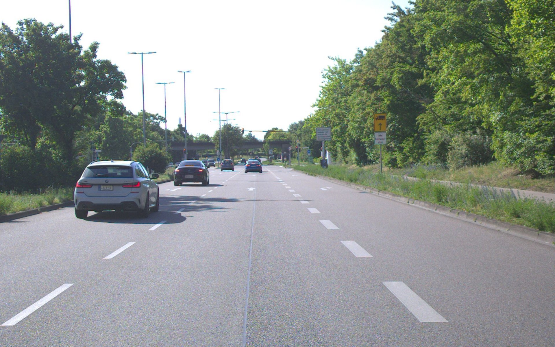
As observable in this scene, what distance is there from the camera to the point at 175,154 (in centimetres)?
7483

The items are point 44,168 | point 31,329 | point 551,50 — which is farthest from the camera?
point 44,168

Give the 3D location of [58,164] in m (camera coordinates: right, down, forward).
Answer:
(-8.15, -0.19, 37.10)

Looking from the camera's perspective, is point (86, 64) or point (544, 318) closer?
point (544, 318)

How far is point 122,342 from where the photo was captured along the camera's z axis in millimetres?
8271

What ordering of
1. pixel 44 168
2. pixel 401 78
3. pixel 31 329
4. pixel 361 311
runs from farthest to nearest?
pixel 401 78 > pixel 44 168 > pixel 361 311 > pixel 31 329

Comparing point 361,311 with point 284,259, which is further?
point 284,259

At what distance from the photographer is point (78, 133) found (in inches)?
1662

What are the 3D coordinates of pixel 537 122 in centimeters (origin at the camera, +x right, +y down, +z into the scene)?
(873, -159, 3307)

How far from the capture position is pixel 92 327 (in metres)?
9.02

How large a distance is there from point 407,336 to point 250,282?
416cm

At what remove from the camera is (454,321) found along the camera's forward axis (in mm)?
9269

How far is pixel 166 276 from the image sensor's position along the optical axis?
13.1m

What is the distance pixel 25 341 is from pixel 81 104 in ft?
116

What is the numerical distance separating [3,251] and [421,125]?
51377 millimetres

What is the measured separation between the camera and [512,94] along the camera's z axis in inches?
1671

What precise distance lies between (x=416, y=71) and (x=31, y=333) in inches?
2272

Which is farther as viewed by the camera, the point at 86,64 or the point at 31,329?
the point at 86,64

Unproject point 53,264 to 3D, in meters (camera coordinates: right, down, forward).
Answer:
(-3.24, 1.36, 14.42)

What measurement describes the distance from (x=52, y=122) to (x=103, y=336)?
1232 inches

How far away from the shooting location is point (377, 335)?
854 centimetres

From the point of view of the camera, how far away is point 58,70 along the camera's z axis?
37380 mm

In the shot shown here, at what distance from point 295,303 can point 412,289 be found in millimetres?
1766
